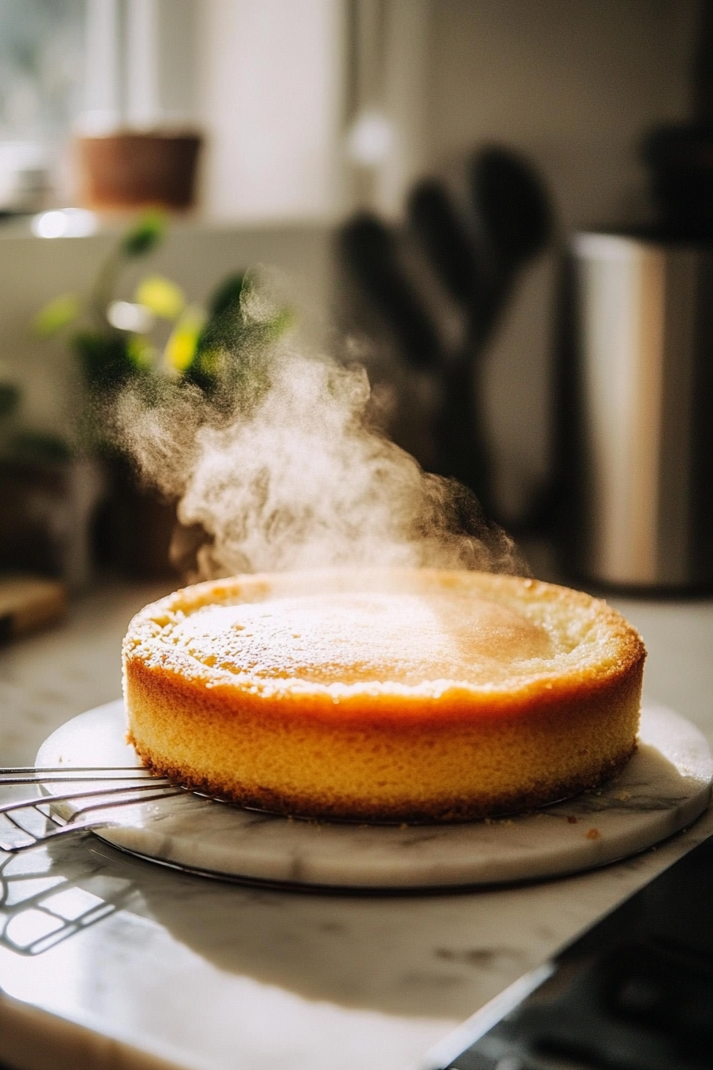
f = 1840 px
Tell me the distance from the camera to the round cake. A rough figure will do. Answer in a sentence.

From the viewpoint of this photo, the round cake is 3 ft away.

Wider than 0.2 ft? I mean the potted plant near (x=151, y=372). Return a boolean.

true

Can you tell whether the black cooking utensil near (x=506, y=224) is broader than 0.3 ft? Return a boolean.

false

